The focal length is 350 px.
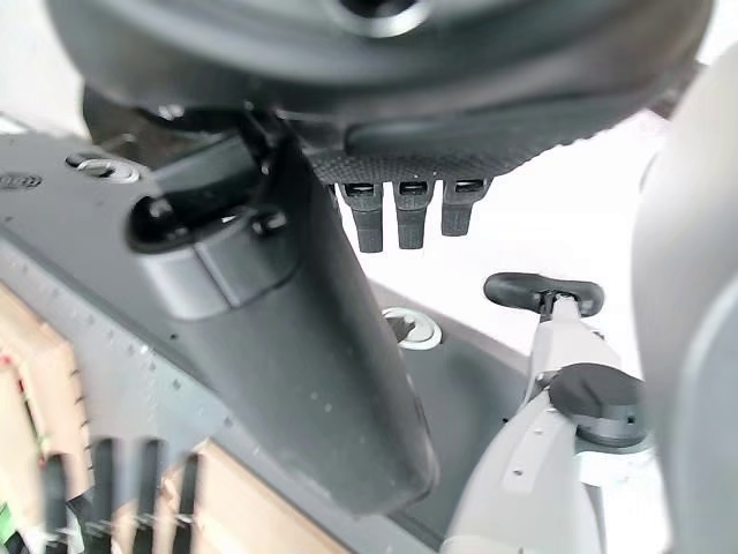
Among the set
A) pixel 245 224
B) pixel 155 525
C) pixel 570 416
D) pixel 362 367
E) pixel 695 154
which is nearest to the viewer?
pixel 245 224

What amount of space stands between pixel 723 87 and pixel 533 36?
0.164 metres

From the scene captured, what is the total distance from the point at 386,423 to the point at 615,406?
0.313 metres

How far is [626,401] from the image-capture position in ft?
1.010

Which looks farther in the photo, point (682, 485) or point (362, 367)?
point (682, 485)

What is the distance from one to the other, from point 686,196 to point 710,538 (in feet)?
0.495

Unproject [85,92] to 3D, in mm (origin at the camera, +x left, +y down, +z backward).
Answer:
(42, -29, -52)

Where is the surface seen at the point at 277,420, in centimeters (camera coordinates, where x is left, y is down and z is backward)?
(1.8, 2.7, -7.1)

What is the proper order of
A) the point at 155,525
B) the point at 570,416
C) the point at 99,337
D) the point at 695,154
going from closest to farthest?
the point at 695,154 < the point at 155,525 < the point at 570,416 < the point at 99,337

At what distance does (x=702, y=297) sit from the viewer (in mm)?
130

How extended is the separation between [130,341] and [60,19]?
518mm

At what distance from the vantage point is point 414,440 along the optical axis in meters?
0.094

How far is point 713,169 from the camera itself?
0.441 ft

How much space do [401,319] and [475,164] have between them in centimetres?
61.2

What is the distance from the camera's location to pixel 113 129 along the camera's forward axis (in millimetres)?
55

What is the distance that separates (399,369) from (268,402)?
3.5 cm

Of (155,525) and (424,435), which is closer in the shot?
(424,435)

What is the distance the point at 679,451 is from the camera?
14.8cm

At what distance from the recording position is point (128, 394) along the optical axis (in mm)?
455

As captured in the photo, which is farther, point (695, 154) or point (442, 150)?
point (695, 154)

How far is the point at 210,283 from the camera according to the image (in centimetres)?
5.6

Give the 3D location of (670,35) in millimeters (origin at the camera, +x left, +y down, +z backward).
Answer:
(-37, -31, -42)

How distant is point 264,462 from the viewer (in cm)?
36.8
